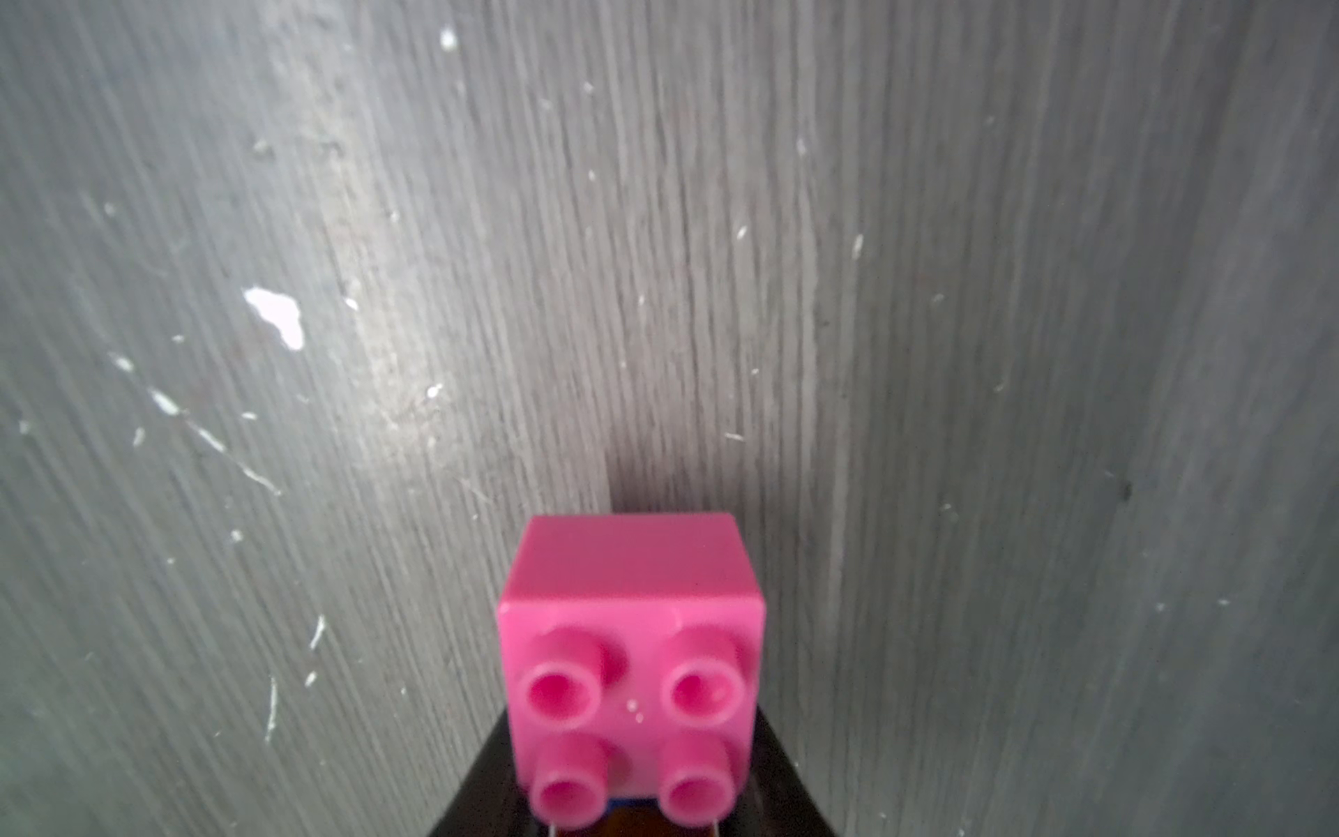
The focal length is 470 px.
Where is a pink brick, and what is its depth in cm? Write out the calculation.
Position in the image: (630, 608)
Endpoints: (504, 673), (758, 668)
Span in the image = √((758 − 504)² + (673 − 668)²) = 254 px
True span ≈ 3.2 cm
Distance = focal length × true span / span in the image = 470 × 3.2 / 254 = 5.9 cm
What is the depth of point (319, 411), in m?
0.09
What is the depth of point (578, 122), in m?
0.07
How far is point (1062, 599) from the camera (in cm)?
10.2
